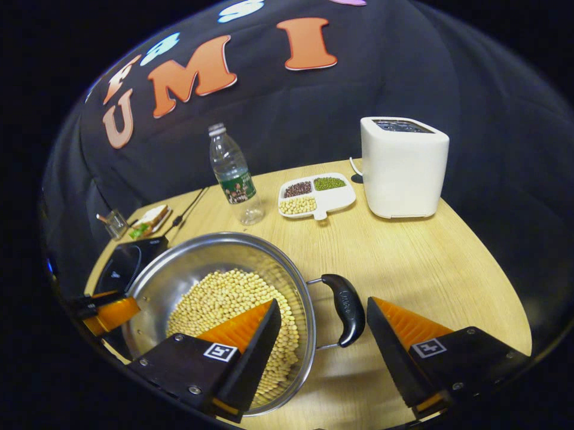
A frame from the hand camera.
Q1. Now determine: the steel pot at 199,263 or the white toaster at 405,167, which is farther from the camera?
A1. The steel pot is the farther one.

Q2. Ranking the point at 432,296 and the point at 466,129 by distance from the camera, which comes out farther?
A2. The point at 466,129, I'd say.

Q3. Which of the point at 281,340 and the point at 287,230 is at the front, depth-wise?
A3. It looks like the point at 281,340 is nearer.

Q4. Which one is closer to the lens, the point at 404,302 or the point at 351,330, in this image?
A4. It looks like the point at 351,330 is nearer.

Q5. Along the viewing direction, how far away is the point at 256,296 (centimeters)?
A5. Close to 22.3 cm.

Q6. Find the distance between the white toaster at 405,167 and the point at 287,230. Report lengths in centimeters.
A6. About 23.0 cm apart.

